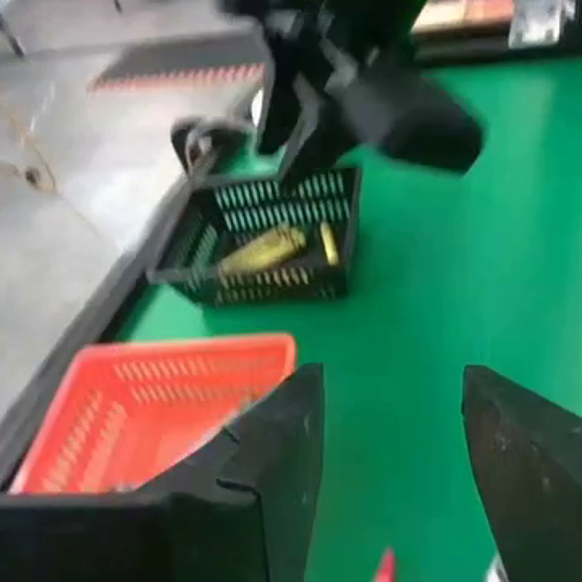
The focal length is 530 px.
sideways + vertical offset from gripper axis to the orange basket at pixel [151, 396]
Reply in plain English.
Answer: To face the orange basket at pixel [151, 396] head-on, the hand should translate 5.8 inches left and 5.3 inches down.
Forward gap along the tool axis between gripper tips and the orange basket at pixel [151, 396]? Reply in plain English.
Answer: Moving straight along its axis, the tool tip reaches the level of the orange basket at pixel [151, 396] after 8.6 inches.
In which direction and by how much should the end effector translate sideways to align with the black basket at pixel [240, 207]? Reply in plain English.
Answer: The left-right offset of the black basket at pixel [240, 207] with respect to the end effector is 4.1 inches left.
